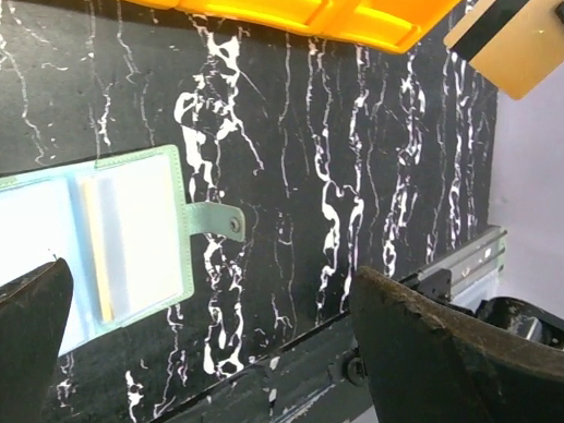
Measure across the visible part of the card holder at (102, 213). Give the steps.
Physical size ≈ 9.9 cm
Edges: (54, 168), (88, 339)
Size in the image = √((88 − 54)² + (339 − 168)²) = 174 px
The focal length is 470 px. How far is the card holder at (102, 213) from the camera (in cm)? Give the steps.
Depth = focal length × physical size / size in the image = 470 × 9.9 / 174 = 26.7 cm
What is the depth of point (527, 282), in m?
0.71
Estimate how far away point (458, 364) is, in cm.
8.3
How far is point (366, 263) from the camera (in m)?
0.47
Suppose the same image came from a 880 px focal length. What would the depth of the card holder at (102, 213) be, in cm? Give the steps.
Depth = focal length × physical size / size in the image = 880 × 9.9 / 174 = 50.1 cm
